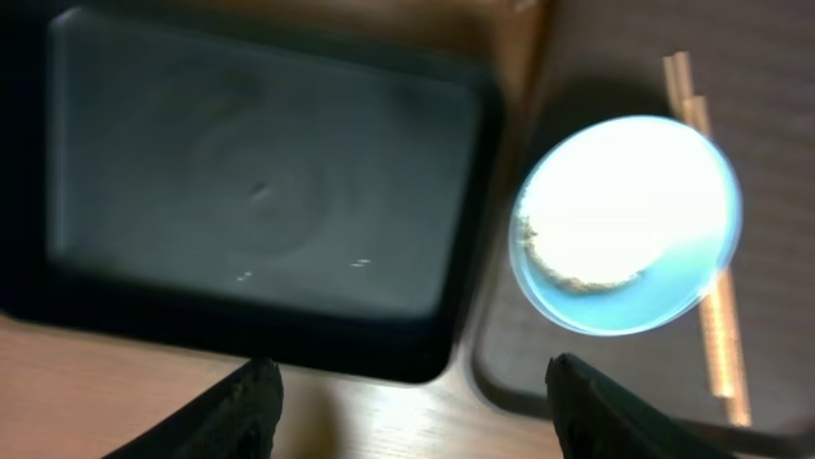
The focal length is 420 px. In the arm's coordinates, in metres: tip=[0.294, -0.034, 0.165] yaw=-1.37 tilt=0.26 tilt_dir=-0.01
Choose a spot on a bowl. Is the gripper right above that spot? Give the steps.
Bowl: at (624, 217)
Going straight down, the gripper lands at: (394, 228)
Error right in the picture ≈ 0.142 m
Error up in the picture ≈ 0.010 m
Picture right, in the arm's axes = (cos(yaw), sin(yaw)) = (cos(-1.37), sin(-1.37)) = (0.199, -0.980)
Picture up, in the arm's axes = (-sin(yaw), cos(yaw)) = (0.980, 0.199)
Move = error right × picture right + error up × picture up = 0.142 × (0.199, -0.980) + 0.010 × (0.980, 0.199) = (0.038, -0.137) m
New position = tip + move = (0.294, -0.034) + (0.038, -0.137) = (0.332, -0.171) m
Length of the move = √(0.038² + (-0.137)²) = 0.142 m
Lined up (within 0.02 m)? 0.142 ≥ 0.02, so no
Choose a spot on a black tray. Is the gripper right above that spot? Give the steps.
Black tray: at (256, 191)
Going straight down, the gripper lands at: (394, 228)
Error right in the picture ≈ -0.085 m
Error up in the picture ≈ 0.023 m
Picture right, in the arm's axes = (cos(yaw), sin(yaw)) = (cos(-1.37), sin(-1.37)) = (0.199, -0.980)
Picture up, in the arm's axes = (-sin(yaw), cos(yaw)) = (0.980, 0.199)
Move = error right × picture right + error up × picture up = -0.085 × (0.199, -0.980) + 0.023 × (0.980, 0.199) = (0.006, 0.088) m
New position = tip + move = (0.294, -0.034) + (0.006, 0.088) = (0.300, 0.054) m
Length of the move = √(0.006² + 0.088²) = 0.088 m
Lined up (within 0.02 m)? 0.088 ≥ 0.02, so no
